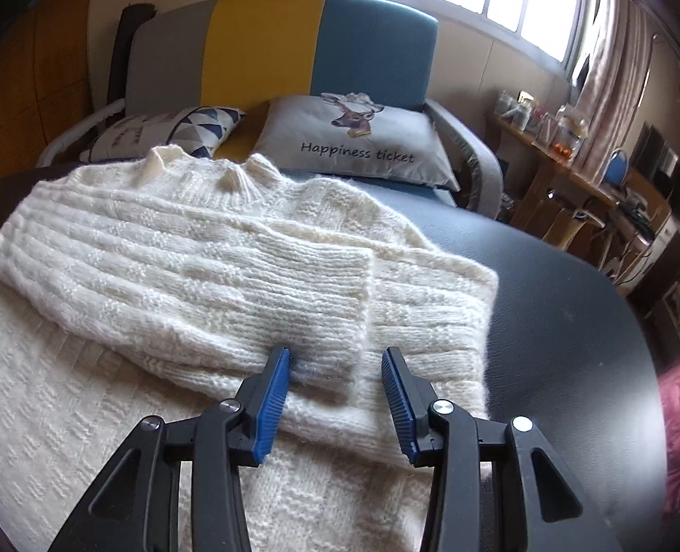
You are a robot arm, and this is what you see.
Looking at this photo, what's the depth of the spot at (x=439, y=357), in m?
0.120 m
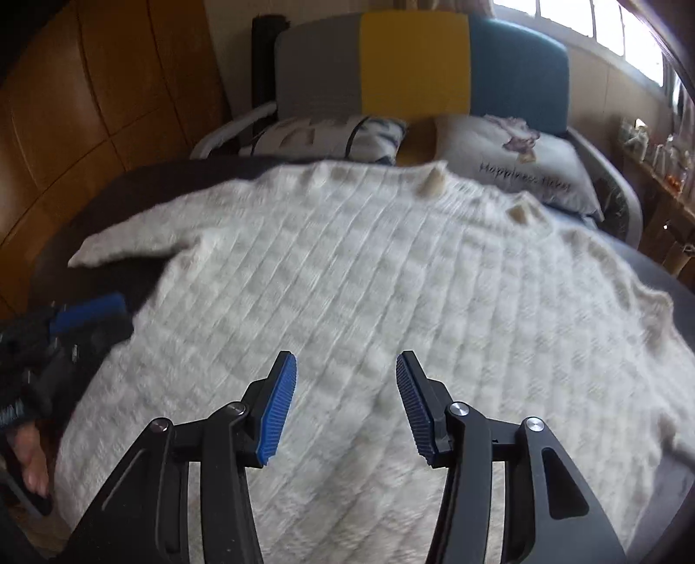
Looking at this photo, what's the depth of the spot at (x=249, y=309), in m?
0.179 m
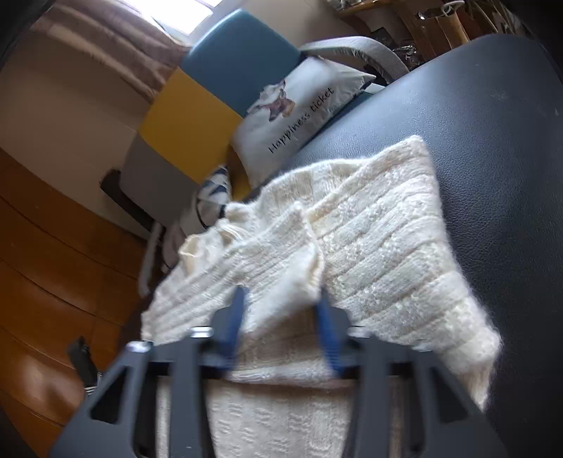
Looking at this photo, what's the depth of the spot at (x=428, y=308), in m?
0.071 m
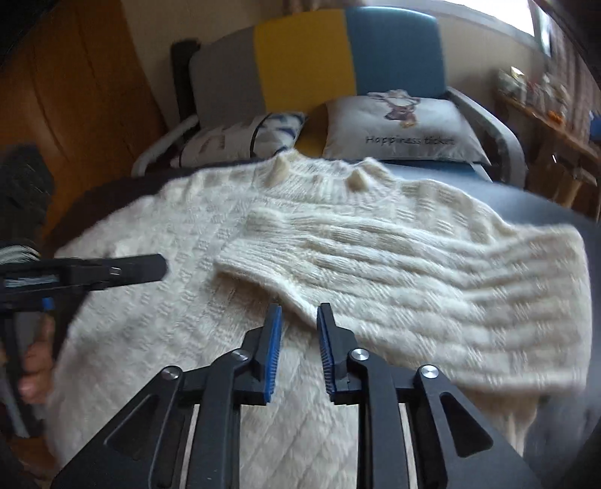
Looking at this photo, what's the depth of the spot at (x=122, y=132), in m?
0.961 m
